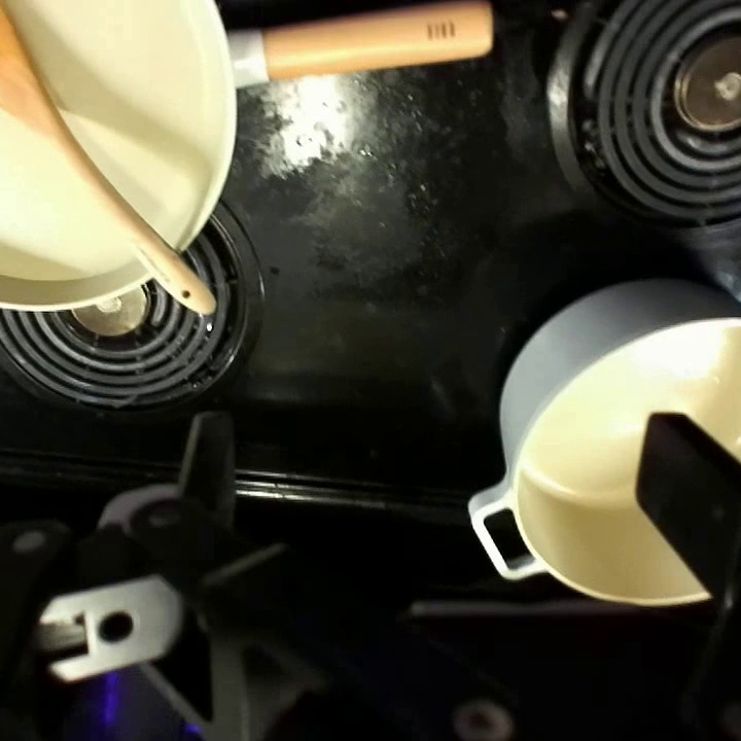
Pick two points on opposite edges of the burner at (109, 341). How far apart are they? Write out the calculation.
Real span: about 21.8 cm
Edges: (17, 378), (259, 282)
Span in pixels = sqrt((259 - 17)^2 + (378 - 282)^2) = 260 px
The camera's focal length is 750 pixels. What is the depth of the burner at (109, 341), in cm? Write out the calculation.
Distance = focal length * real span / span in pixels = 750 * 21.8 / 260 = 62.9 cm
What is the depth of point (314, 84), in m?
0.525
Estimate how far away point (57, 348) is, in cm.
60.7
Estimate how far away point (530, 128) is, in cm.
54.0
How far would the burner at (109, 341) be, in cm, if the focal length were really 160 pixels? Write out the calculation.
Distance = focal length * real span / span in pixels = 160 * 21.8 / 260 = 13.4 cm
